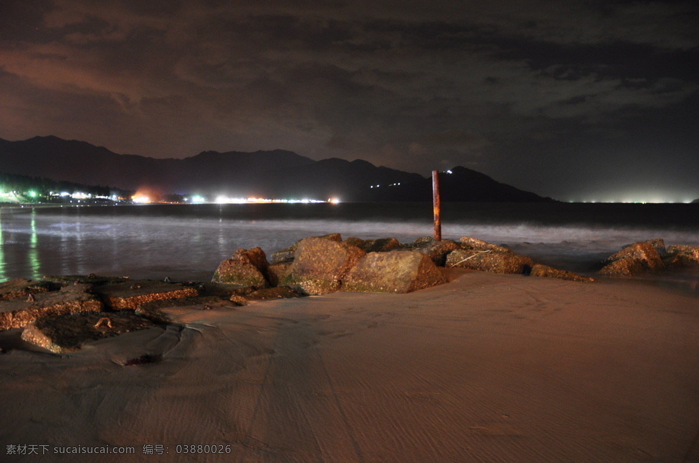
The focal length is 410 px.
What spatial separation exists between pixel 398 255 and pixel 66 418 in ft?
19.3

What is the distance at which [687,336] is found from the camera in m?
4.84

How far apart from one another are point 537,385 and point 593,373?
0.68 metres

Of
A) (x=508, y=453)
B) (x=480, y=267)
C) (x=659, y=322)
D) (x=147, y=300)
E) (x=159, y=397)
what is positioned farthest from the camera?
(x=480, y=267)

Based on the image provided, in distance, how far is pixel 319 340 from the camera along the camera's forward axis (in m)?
4.79

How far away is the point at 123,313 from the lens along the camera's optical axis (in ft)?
18.4

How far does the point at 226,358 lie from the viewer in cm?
417

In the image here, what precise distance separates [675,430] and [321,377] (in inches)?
103

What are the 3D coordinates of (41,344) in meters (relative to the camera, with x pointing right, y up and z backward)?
(-3.22, -1.19, -4.34)

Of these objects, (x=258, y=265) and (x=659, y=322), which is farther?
(x=258, y=265)

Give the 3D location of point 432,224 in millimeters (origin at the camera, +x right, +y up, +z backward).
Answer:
(8296, 728, -41469)

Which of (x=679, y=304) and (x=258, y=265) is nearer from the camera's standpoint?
(x=679, y=304)

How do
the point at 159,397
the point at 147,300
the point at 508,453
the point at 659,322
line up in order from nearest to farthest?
the point at 508,453 → the point at 159,397 → the point at 659,322 → the point at 147,300

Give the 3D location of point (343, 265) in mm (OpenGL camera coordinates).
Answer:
(-107, -650, -8047)

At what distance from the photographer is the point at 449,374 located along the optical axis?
3727mm

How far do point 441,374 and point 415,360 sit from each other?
0.40m

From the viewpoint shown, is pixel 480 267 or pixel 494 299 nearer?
pixel 494 299

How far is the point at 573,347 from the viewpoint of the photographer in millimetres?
4430

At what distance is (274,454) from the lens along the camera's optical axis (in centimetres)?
256

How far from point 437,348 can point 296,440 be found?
217 cm

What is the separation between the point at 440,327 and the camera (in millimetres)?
5266

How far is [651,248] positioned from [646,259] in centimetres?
66

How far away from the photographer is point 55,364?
12.8ft
